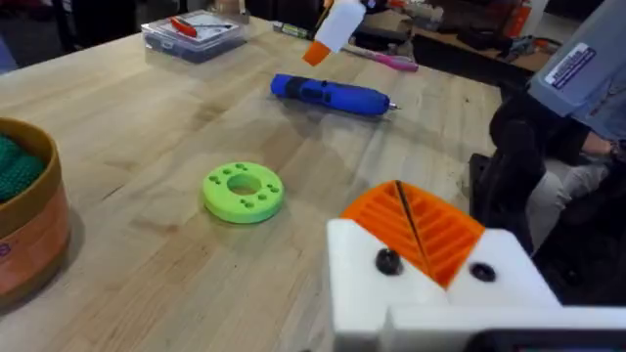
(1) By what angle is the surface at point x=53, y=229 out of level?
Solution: ~84 deg
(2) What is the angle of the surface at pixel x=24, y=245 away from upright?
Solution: ~6 deg
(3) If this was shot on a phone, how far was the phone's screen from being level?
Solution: ~53 deg
